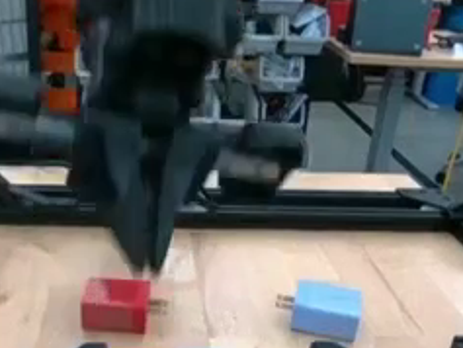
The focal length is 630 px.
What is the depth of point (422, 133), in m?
3.388
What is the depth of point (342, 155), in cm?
311.2
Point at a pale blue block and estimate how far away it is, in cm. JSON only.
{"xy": [327, 315], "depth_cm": 51.1}
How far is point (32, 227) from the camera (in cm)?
68.3
